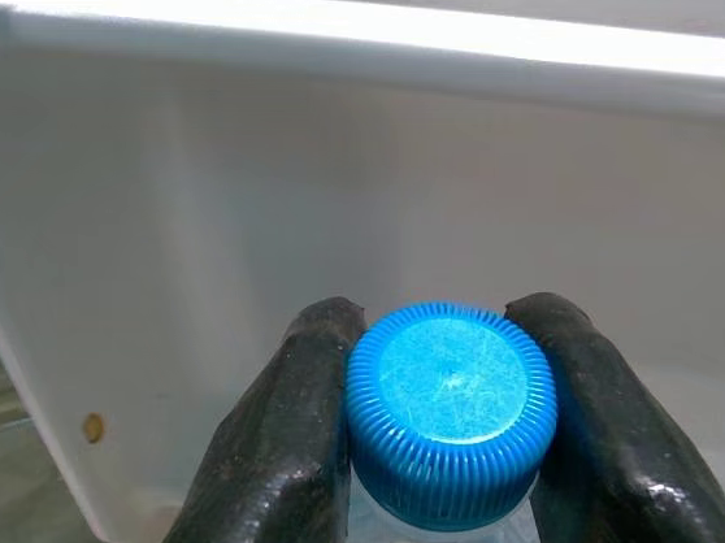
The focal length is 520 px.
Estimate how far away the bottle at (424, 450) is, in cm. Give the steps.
True size: about 2.6 cm
Edge pixels: (350, 449), (544, 453)
Size in the image = sqrt((544 - 350)^2 + (453 - 449)^2) = 194 px
Distance from the camera = focal length * true size / size in the image = 520 * 2.6 / 194 = 7.0 cm
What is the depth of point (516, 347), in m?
0.075
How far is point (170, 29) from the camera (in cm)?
10.4
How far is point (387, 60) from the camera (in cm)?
10.3
